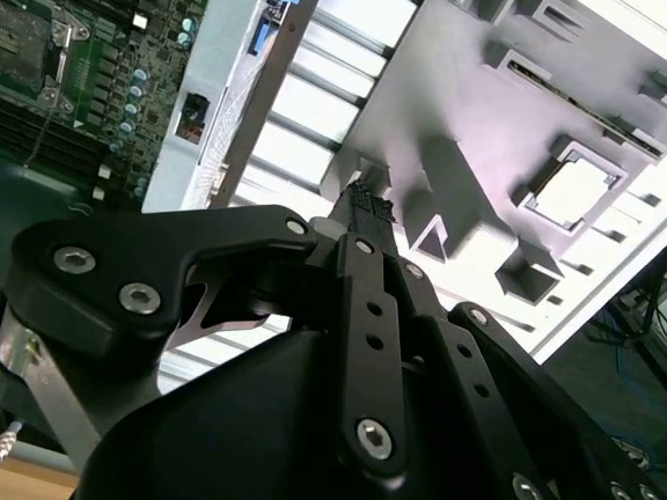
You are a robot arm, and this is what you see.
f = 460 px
Input: Please report the distance between the lens and pixel (352, 260).
Output: Around 11.0 centimeters.
Input: Pixel (625, 321) to the cpu @ (571, 188), how far?
Output: Around 100.8 centimeters.
Input: Which has the larger distance to the camera, pixel (512, 471) or pixel (395, 116)?
Output: Pixel (395, 116).
Input: Now find how far pixel (352, 260) is from pixel (236, 80).
Output: Around 11.6 centimeters.
